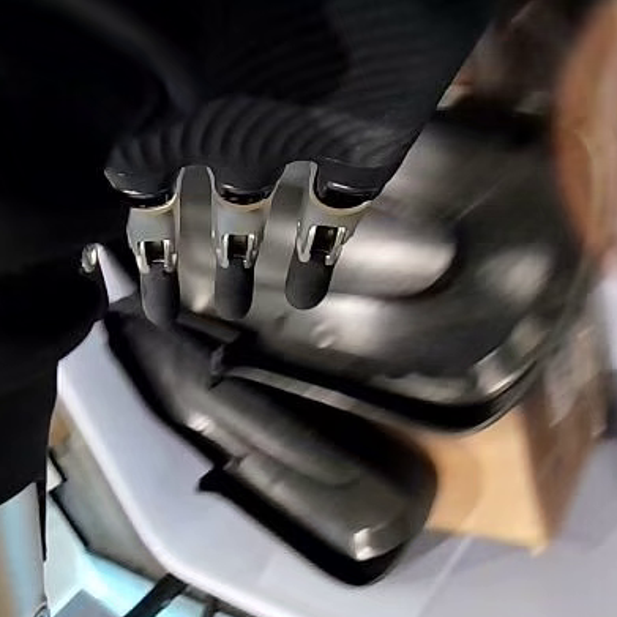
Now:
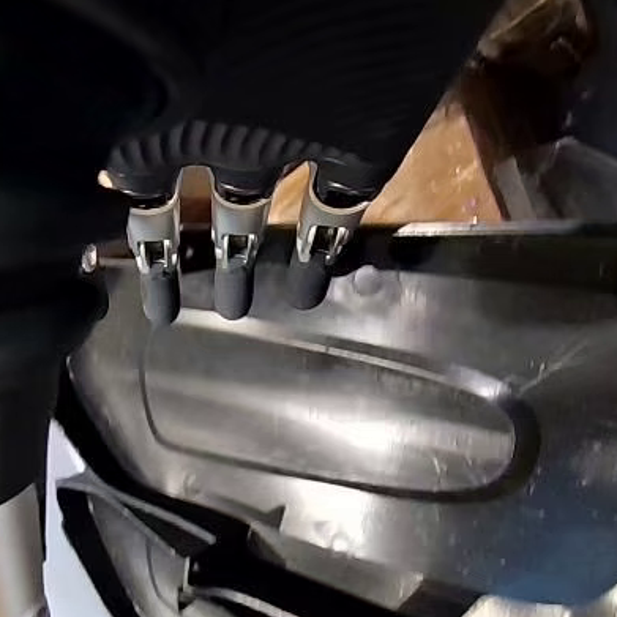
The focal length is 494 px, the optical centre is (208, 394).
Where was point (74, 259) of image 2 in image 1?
on the gripper
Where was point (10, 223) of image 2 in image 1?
on the gripper
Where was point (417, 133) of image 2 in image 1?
on the gripper
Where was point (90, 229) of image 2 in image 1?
on the gripper
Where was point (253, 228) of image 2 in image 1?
on the gripper
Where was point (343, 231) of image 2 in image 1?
on the gripper
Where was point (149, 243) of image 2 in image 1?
on the gripper
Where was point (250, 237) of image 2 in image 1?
on the gripper
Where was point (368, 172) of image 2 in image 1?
on the gripper
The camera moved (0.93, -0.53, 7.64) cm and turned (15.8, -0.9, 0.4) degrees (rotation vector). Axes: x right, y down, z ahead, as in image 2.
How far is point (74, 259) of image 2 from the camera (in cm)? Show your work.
In image 1: it moves with the camera, so can't triangulate
Depth ≈ 6.3 cm
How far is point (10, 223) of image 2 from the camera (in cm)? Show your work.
In image 1: it moves with the camera, so can't triangulate
Depth ≈ 5.2 cm
